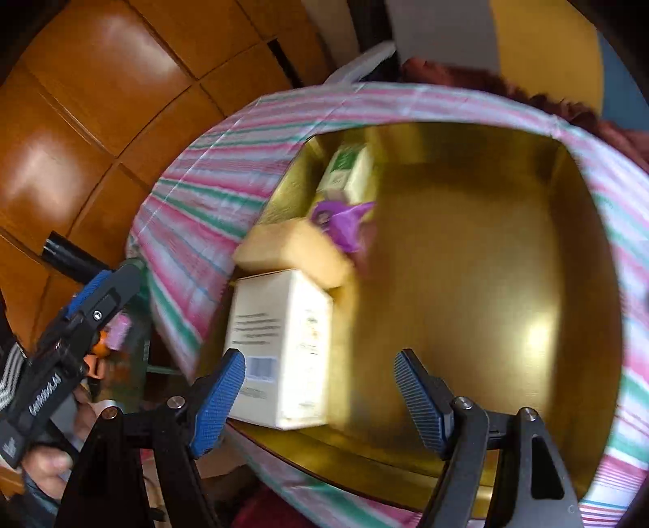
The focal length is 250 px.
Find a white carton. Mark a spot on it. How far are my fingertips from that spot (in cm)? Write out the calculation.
Where the fingertips would meet: pixel (321, 351), depth ≈ 12.9 cm
White carton: pixel (284, 345), depth ≈ 13.7 cm
Ahead = object depth - fingertip depth = 13.7 - 12.9 = 0.8 cm
Right of the fingertips ≈ -2.1 cm
Down from the fingertips ≈ -0.1 cm
Distance = sqrt(ahead^2 + right^2 + down^2) = sqrt(0.8^2 + (-2.1)^2 + (-0.1)^2) = 2.2 cm
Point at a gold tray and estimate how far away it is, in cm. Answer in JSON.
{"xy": [467, 260], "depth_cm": 16.7}
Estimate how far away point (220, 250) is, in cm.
29.2
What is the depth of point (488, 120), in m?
0.22
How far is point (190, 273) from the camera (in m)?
0.30
